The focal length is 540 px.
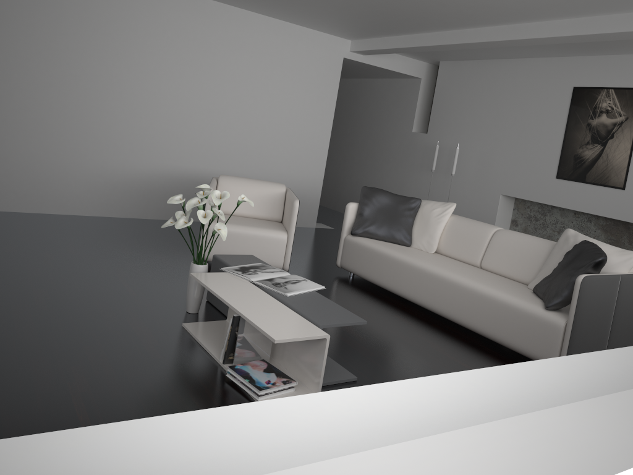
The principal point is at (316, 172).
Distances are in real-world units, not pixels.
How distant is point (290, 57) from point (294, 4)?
110cm

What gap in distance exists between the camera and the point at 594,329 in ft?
10.8

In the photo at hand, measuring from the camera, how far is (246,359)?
2712 mm

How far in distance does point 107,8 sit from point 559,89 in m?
4.87

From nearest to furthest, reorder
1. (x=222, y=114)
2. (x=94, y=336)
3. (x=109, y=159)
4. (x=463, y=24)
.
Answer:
(x=94, y=336) → (x=463, y=24) → (x=109, y=159) → (x=222, y=114)

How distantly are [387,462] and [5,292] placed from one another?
3.36 metres

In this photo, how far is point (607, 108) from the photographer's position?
218 inches

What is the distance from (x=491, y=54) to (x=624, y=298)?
3.79 meters

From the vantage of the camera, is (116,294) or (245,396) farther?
(116,294)

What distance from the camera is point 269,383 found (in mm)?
2501

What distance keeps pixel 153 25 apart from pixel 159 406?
14.5 ft

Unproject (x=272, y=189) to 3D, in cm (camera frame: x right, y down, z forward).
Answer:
(-41, 16, 506)

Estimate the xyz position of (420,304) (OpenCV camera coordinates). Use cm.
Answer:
(78, 100, 412)

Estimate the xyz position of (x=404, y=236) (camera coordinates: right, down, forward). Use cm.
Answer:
(77, 56, 477)

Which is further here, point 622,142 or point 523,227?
point 523,227

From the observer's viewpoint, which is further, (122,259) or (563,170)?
(563,170)

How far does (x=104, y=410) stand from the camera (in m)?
2.15

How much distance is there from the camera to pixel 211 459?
0.54 m

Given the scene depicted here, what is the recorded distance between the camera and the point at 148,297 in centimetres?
352

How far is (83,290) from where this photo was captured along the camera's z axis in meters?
3.46

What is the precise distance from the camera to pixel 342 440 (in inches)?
24.2

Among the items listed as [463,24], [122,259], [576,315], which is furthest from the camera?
[463,24]

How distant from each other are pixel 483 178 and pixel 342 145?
10.1ft
